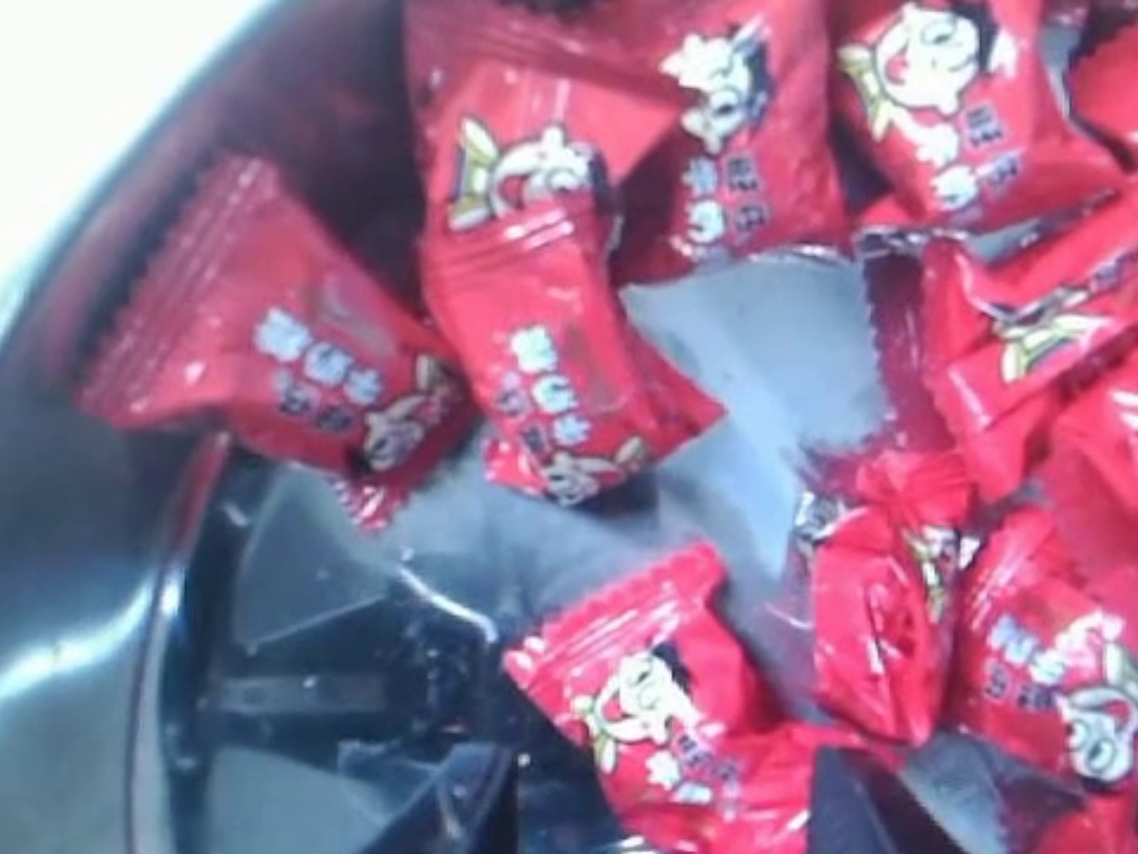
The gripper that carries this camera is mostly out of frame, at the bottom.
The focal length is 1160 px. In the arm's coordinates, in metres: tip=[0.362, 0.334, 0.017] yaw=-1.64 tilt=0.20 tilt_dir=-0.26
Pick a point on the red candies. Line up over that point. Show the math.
Red candies: pixel (644, 713)
Spot straight below the gripper: (664, 768)
Error right in the image: about -0.002 m
Error up in the image: about 0.006 m
Image right, in the arm's axes = (cos(yaw), sin(yaw)) = (cos(-1.64), sin(-1.64)) = (-0.069, -0.998)
Image up, in the arm's axes = (-sin(yaw), cos(yaw)) = (0.998, -0.069)
Move = error right * image right + error up * image up = -0.002 * (-0.069, -0.998) + 0.006 * (0.998, -0.069) = (0.006, 0.002) m
Target = tip + move = (0.362, 0.334) + (0.006, 0.002) = (0.368, 0.336) m
Distance to move = sqrt(0.006^2 + 0.002^2) = 0.006 m
Lined up before the move (within 0.02 m)? 0.006 < 0.02, so yes
